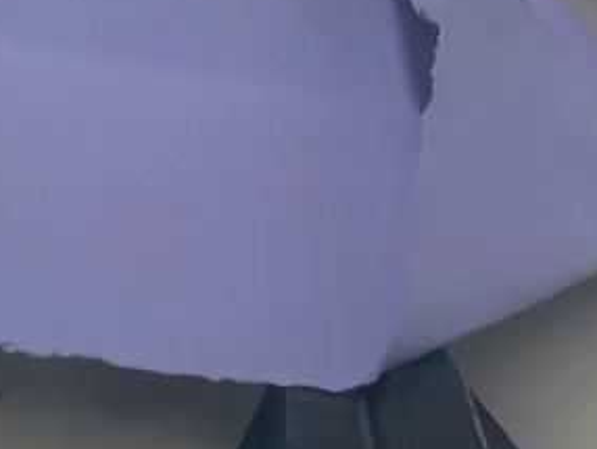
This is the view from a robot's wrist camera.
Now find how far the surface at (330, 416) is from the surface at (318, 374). around 1.0 cm
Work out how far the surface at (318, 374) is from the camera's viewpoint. around 7.8 cm
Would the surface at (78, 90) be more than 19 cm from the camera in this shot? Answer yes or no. no
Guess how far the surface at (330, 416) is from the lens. around 6.9 cm
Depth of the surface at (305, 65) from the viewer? around 12.3 cm
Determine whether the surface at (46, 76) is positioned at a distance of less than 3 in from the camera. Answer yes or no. no
